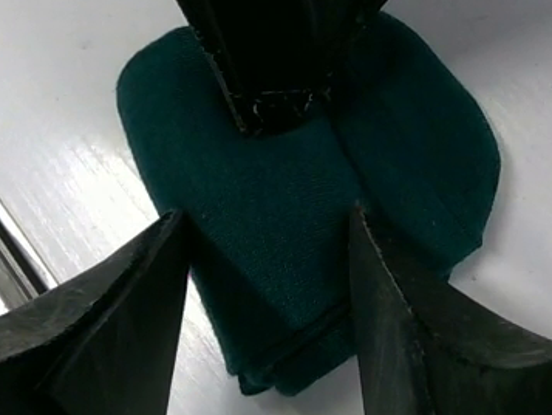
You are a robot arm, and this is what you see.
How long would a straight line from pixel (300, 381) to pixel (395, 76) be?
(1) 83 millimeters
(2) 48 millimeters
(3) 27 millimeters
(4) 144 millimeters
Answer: (1)
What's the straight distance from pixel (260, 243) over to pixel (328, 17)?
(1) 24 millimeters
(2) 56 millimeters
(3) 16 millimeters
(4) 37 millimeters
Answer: (2)
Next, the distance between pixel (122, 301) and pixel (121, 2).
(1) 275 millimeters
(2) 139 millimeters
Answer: (2)
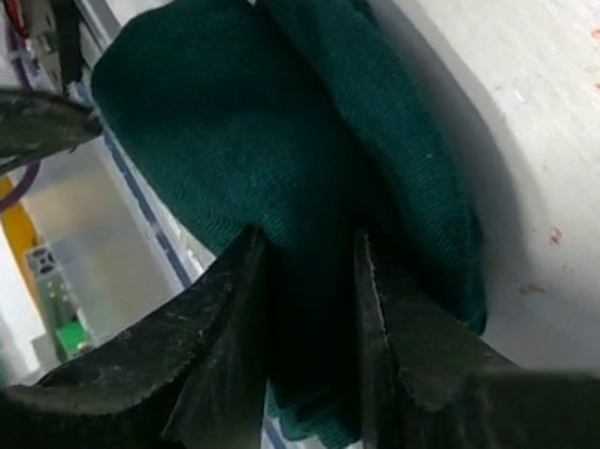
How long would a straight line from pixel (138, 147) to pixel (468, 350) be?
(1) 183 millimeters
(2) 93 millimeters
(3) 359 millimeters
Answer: (2)
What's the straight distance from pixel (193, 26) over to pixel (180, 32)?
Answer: 3 millimeters
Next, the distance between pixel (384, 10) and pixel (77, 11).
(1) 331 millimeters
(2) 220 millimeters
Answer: (2)
